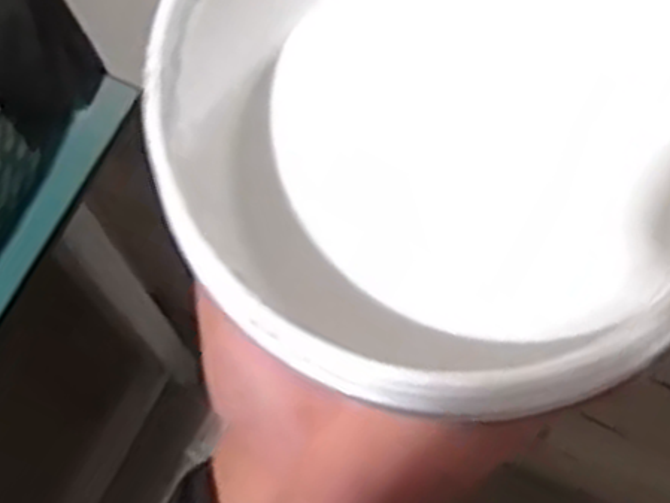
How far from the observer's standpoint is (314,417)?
332mm

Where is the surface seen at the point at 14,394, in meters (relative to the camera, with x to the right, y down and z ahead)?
(-0.424, 0.188, 1.567)

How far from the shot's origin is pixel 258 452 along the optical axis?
0.337 meters

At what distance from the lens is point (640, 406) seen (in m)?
1.036

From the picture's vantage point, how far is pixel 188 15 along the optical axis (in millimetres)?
243

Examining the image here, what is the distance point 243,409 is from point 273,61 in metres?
0.103

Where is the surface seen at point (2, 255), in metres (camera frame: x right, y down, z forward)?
(-0.229, 0.002, 0.810)

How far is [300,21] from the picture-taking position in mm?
297

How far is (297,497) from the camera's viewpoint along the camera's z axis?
338 millimetres

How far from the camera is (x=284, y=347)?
0.739 ft

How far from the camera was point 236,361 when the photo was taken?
1.086 ft

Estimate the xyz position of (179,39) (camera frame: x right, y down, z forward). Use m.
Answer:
(-0.033, -0.045, 0.242)

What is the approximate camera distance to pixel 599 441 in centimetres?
120.9
